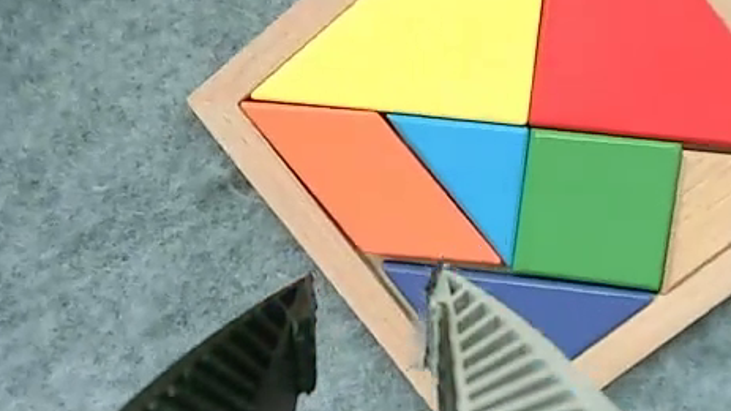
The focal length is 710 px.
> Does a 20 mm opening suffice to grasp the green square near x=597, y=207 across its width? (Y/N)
N
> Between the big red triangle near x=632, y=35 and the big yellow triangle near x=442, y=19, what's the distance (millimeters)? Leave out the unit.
44
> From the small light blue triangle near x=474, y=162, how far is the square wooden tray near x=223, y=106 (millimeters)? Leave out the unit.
64
